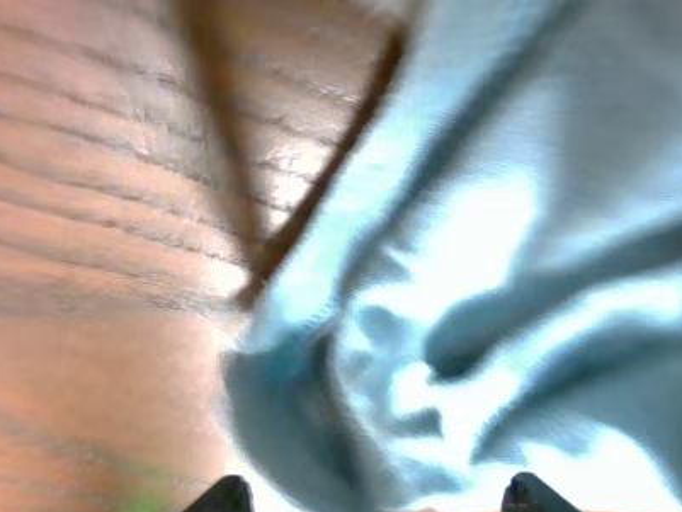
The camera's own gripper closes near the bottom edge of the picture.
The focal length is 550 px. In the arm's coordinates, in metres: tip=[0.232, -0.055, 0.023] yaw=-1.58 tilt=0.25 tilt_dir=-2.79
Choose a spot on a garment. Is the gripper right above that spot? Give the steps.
Garment: pixel (591, 296)
Going straight down, the gripper lands at: (362, 371)
Offset right in the image ≈ 0.047 m
Offset up in the image ≈ 0.016 m
Image right, in the arm's axes = (cos(yaw), sin(yaw)) = (cos(-1.58), sin(-1.58)) = (-0.009, -1.000)
Image up, in the arm's axes = (-sin(yaw), cos(yaw)) = (1.000, -0.009)
Move = offset right × image right + offset up × image up = 0.047 × (-0.009, -1.000) + 0.016 × (1.000, -0.009) = (0.016, -0.047) m
New position = tip + move = (0.232, -0.055) + (0.016, -0.047) = (0.248, -0.102) m
Distance to move = √(0.016² + (-0.047)²) = 0.050 m
Lined up (within 0.02 m)? 0.050 ≥ 0.02, so no
